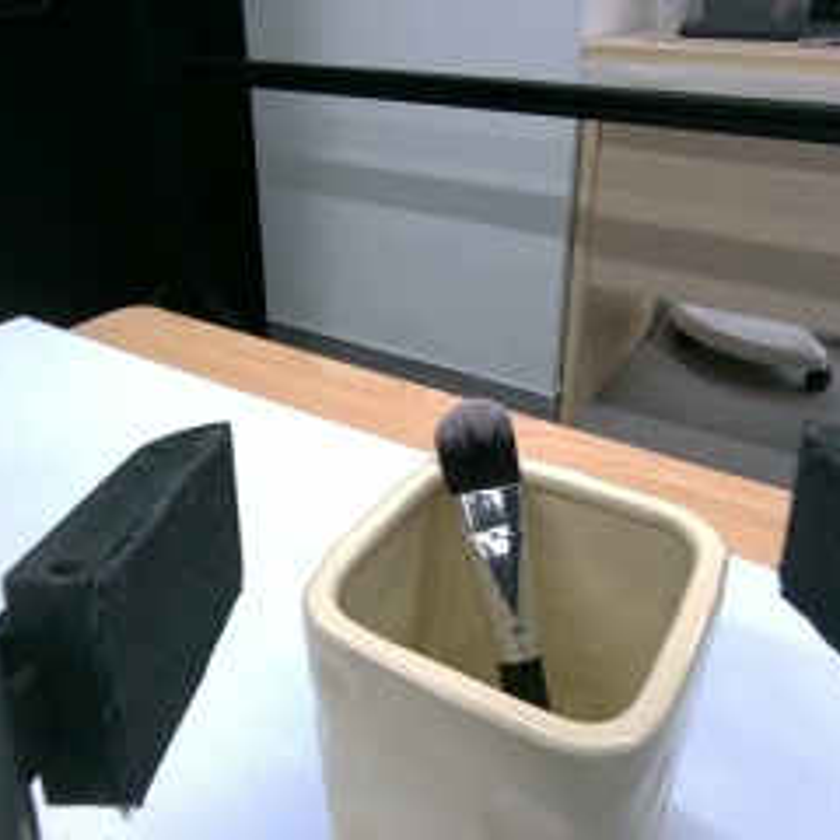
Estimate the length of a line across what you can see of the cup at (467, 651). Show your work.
Actual span ~ 7.9 cm
Edge pixels: (309, 651), (701, 651)
Span in the image = 701 - 309 = 392 px
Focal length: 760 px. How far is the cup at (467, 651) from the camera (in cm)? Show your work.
Depth = focal length * actual span / span in the image = 760 * 7.9 / 392 = 15.3 cm
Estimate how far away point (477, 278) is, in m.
1.56
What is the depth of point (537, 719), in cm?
13.5
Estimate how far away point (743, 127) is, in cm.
91.6
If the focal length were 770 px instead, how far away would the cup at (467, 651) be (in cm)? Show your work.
Depth = focal length * actual span / span in the image = 770 * 7.9 / 392 = 15.5 cm
